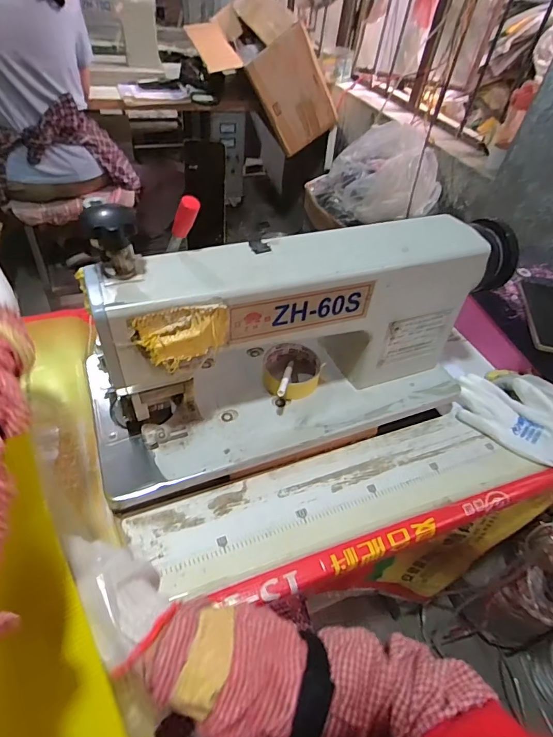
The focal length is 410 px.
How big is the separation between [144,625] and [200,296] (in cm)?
26.3

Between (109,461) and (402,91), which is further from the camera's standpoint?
(402,91)

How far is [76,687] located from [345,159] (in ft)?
4.847

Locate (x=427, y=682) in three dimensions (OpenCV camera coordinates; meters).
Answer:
(0.101, 0.212, 0.277)

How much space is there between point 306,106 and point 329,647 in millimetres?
1839

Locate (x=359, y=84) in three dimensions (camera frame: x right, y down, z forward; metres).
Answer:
(0.360, -1.234, 1.788)

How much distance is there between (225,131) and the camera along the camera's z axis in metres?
1.813

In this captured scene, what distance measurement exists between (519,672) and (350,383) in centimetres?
102.2

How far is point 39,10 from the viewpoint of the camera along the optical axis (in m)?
1.155

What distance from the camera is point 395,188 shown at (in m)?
1.237

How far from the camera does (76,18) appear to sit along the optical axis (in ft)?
4.127

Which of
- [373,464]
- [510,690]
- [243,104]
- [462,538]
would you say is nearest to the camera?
[373,464]

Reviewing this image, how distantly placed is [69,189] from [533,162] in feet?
4.548

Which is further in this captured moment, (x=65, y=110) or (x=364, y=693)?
(x=65, y=110)

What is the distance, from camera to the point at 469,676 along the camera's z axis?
11.35 inches

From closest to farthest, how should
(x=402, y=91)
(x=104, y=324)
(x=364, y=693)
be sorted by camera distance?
1. (x=364, y=693)
2. (x=104, y=324)
3. (x=402, y=91)

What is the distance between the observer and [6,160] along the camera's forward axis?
1.250 metres

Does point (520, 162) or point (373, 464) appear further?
point (520, 162)

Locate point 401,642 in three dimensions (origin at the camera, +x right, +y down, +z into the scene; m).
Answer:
(0.095, 0.208, 0.312)

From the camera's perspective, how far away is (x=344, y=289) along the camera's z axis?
1.457 feet

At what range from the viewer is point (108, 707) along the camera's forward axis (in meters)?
0.254

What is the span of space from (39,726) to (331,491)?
0.354m

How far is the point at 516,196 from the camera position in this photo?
1.167 m
